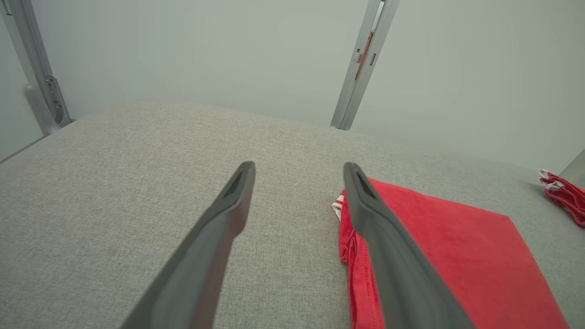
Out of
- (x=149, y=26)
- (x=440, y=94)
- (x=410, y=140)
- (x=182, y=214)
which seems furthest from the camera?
(x=410, y=140)

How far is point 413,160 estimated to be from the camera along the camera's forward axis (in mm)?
418

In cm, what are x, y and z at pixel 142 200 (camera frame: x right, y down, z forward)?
(-15.9, 4.7, 23.2)

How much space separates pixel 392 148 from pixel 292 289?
355mm

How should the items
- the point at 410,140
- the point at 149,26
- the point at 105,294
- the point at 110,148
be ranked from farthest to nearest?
1. the point at 410,140
2. the point at 149,26
3. the point at 110,148
4. the point at 105,294

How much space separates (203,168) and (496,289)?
338 millimetres

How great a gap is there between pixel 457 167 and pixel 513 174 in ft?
0.549

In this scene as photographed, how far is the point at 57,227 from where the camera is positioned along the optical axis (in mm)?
193

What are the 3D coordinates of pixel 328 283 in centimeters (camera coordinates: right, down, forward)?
(3.3, 11.6, 19.9)

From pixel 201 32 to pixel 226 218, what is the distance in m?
0.748

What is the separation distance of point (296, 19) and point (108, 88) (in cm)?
68.9

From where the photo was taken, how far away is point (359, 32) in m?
0.646

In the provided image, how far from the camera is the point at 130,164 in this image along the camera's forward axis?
0.895 feet

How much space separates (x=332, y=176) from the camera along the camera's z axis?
12.69 inches

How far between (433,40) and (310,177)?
643mm

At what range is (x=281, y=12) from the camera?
0.626 metres

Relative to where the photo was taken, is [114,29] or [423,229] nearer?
[423,229]

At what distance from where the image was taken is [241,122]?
420mm

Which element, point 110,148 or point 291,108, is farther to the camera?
point 291,108

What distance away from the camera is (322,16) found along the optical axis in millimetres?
628

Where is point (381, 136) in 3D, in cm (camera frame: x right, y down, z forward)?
(33.4, -7.3, 82.9)

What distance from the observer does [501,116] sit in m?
0.769

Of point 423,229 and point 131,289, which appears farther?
point 423,229
